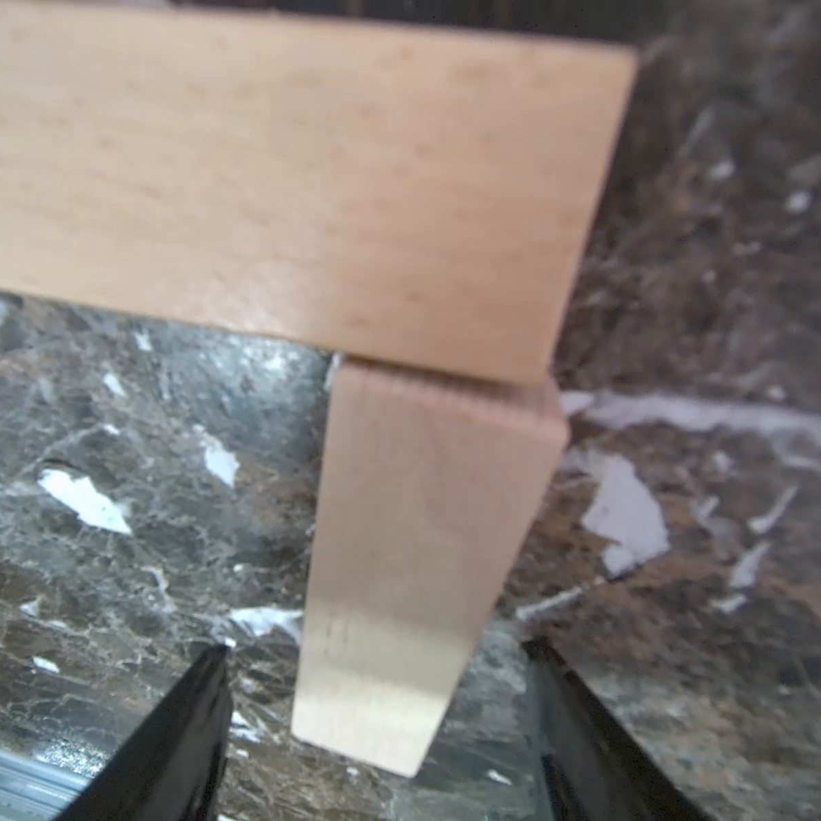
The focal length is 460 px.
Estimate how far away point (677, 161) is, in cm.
5.1
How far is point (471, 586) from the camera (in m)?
0.069
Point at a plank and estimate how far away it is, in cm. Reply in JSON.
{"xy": [442, 449], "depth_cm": 5.9}
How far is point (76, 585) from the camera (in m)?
0.120
